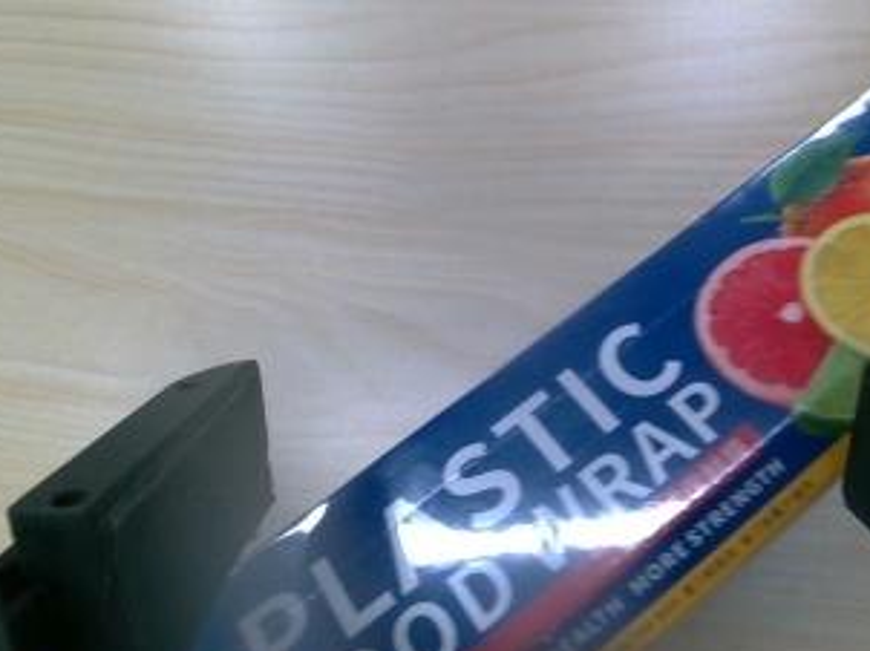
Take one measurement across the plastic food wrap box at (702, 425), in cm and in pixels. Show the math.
Physical size: about 4.9 cm
Opposite edges: (603, 294), (780, 528)
Apparent size = sqrt((780 - 603)^2 + (528 - 294)^2) = 293 px
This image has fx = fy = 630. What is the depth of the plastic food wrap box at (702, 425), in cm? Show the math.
Distance from the camera = focal length * physical size / apparent size = 630 * 4.9 / 293 = 10.5 cm
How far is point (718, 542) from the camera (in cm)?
9.8
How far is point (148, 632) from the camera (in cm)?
6.5
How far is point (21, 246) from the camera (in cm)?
19.7
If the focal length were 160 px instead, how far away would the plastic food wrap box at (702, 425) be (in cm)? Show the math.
Distance from the camera = focal length * physical size / apparent size = 160 * 4.9 / 293 = 2.7 cm
